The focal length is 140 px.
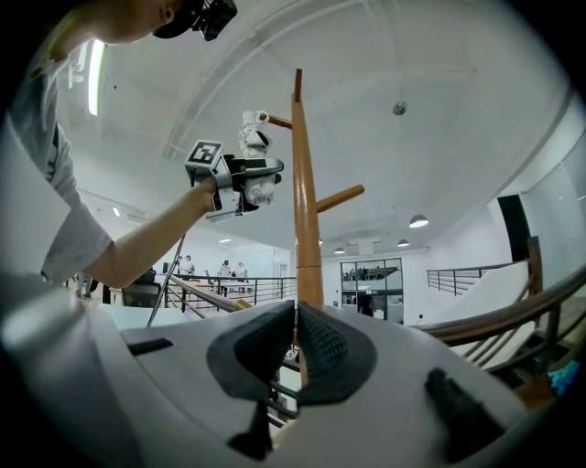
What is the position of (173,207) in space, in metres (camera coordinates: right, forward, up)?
(-0.237, 0.215, 0.050)

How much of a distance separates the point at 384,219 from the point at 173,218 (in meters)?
5.742

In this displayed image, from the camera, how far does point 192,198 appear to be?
0.225 m

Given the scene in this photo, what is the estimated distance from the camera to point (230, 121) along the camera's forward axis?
195.2 centimetres

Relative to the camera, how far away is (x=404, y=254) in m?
5.972

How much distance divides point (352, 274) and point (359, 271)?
0.379 metres

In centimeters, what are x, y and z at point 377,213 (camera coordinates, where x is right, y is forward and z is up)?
(286.8, 438.1, 67.8)

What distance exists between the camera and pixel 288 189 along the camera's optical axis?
385.0 cm

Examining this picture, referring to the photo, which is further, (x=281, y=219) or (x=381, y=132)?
(x=281, y=219)

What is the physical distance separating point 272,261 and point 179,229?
20.453ft

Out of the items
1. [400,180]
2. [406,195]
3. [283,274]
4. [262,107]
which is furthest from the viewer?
[283,274]

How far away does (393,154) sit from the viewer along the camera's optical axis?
237.2 cm

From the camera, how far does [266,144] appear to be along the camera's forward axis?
0.270 m

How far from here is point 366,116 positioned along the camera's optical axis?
1.802 meters

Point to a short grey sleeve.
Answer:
[81,239]

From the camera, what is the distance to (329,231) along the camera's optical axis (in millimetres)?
5887

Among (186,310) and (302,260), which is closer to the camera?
(302,260)

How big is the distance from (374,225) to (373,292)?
12.267ft
